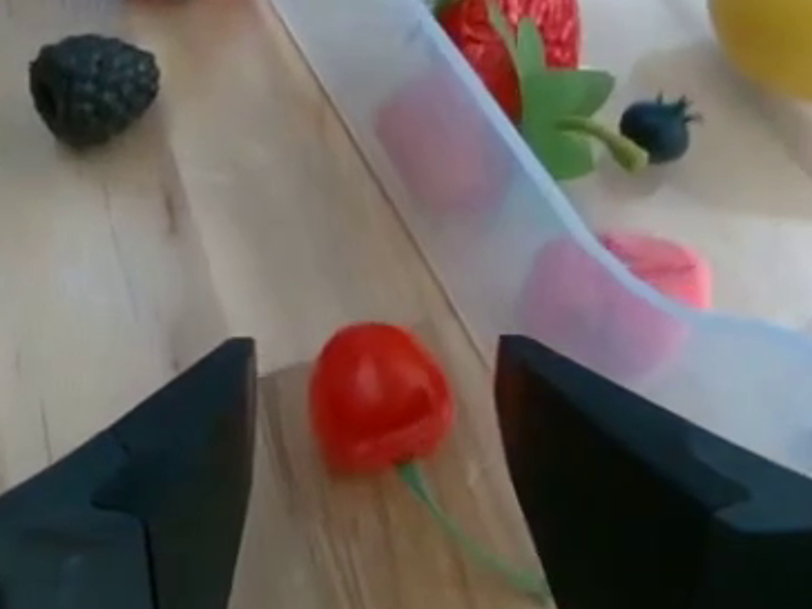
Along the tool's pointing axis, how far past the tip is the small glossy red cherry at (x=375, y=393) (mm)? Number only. 6
